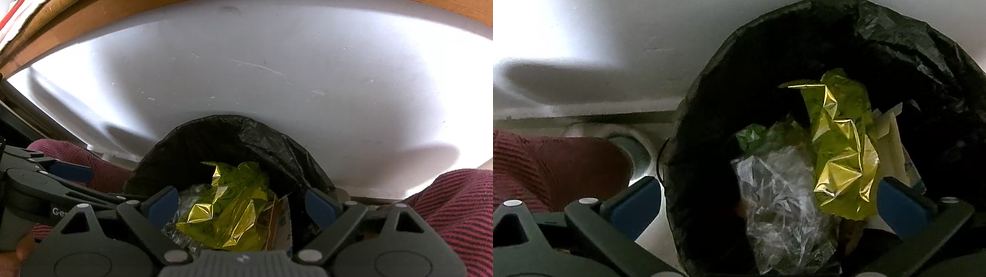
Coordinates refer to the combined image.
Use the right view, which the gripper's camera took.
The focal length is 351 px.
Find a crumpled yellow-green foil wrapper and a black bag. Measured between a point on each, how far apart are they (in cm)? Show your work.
Crumpled yellow-green foil wrapper: pixel (844, 156), depth ≈ 23.0 cm
Black bag: pixel (936, 63), depth ≈ 24.7 cm
Gap across the image ≈ 10.2 cm
Depth gap = 24.7 - 23.0 = 1.7 cm
Distance = sqrt(gap across the image^2 + depth gap^2) = sqrt(10.2^2 + 1.7^2) = 10.3 cm
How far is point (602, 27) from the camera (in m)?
0.27
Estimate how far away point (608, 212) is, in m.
0.09
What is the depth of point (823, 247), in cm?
24.3
